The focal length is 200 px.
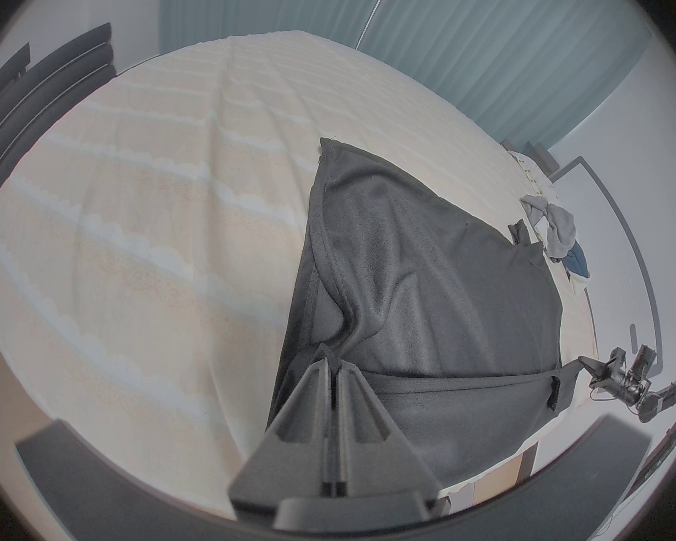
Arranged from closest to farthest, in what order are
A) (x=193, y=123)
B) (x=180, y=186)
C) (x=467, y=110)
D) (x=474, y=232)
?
(x=180, y=186) → (x=193, y=123) → (x=474, y=232) → (x=467, y=110)

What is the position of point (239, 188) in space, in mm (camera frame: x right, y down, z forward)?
(-83, -69, 148)

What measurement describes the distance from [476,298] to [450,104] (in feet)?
4.041

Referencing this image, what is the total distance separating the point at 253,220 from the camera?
0.143 m

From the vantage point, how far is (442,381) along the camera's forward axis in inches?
5.55

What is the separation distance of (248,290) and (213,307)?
0.025 metres

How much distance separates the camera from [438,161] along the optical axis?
1.040 ft

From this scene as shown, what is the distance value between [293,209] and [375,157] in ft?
0.411

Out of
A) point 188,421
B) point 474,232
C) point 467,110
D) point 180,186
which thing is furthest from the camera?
point 467,110

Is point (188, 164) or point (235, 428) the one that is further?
point (188, 164)

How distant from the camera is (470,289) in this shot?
7.84 inches

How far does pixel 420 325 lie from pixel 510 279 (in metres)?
0.223

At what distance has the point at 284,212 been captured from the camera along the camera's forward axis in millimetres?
156

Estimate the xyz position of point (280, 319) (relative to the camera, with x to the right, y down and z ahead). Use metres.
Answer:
(-0.037, 0.032, 0.124)

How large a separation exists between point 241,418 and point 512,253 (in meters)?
0.426

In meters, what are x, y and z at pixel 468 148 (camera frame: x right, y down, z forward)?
(0.388, -0.354, 0.463)

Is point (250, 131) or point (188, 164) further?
point (250, 131)

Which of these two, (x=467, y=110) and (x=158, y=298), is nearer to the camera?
(x=158, y=298)

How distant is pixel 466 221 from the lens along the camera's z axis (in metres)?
0.253

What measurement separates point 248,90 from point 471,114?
1.649m

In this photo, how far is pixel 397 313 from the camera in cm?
15.0

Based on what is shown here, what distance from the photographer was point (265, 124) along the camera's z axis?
7.41 inches

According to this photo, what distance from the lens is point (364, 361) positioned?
129mm
